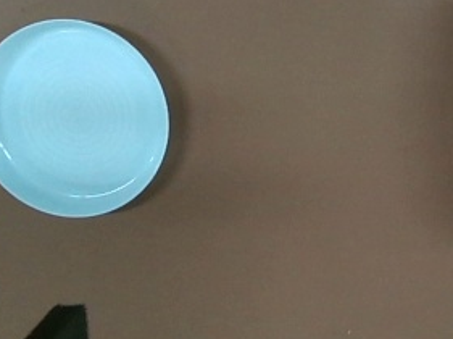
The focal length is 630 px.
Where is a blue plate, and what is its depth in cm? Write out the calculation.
Pixel: (70, 104)
Endpoints: (70, 20), (70, 217)
Size in pixels = 217 − 20 = 197 px
Real size ≈ 18.5 cm
Distance = focal length × real size ÷ size in pixels = 630 × 18.5 ÷ 197 = 59.2 cm
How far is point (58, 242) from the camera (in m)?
0.609
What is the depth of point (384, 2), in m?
0.557
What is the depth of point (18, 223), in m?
0.608
